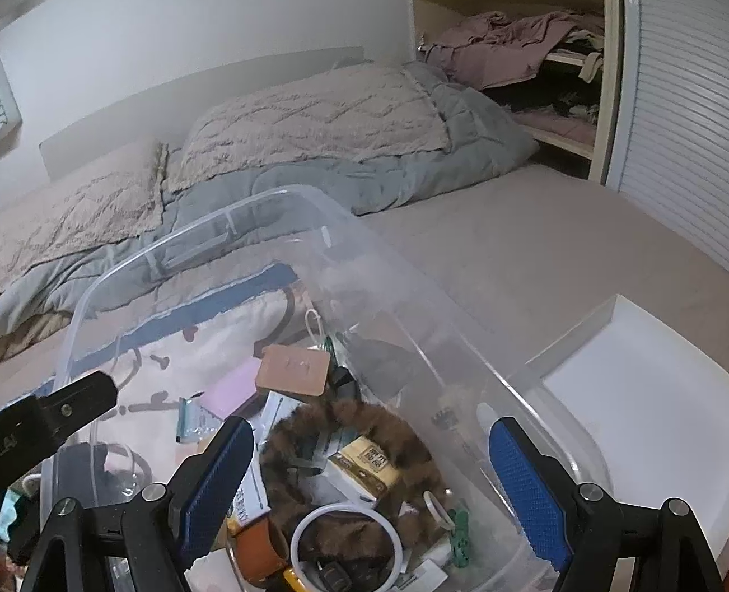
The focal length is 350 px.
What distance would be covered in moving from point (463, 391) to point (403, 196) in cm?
64.6

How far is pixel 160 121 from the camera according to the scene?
85.1cm

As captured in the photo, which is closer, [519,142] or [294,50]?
[519,142]

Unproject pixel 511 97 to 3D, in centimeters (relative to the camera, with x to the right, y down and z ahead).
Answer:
(49.3, -69.7, 97.1)

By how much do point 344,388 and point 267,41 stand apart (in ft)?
3.705

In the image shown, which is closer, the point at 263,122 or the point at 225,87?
the point at 263,122

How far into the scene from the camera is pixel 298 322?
45.4 centimetres

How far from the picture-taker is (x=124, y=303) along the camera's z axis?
29.5cm

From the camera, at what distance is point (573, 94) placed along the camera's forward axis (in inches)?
32.03

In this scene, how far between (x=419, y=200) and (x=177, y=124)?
0.799 m

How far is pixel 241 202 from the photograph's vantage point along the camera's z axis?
329 millimetres

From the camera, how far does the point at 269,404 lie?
0.321 meters

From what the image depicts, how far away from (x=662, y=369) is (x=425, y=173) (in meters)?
0.624

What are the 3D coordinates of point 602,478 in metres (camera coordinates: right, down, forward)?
(0.086, 0.064, 0.090)

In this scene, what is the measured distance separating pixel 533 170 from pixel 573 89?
367 mm

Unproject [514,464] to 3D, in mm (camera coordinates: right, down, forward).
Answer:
(44, 48, 84)

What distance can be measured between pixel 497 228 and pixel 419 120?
354mm

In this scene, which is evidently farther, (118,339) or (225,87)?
(225,87)

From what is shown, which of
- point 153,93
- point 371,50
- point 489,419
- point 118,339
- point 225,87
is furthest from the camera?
point 371,50

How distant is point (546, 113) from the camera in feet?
2.929

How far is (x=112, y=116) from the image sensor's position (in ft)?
2.470

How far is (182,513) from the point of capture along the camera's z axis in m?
0.057

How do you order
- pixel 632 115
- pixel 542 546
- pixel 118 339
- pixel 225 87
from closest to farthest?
pixel 542 546, pixel 118 339, pixel 632 115, pixel 225 87
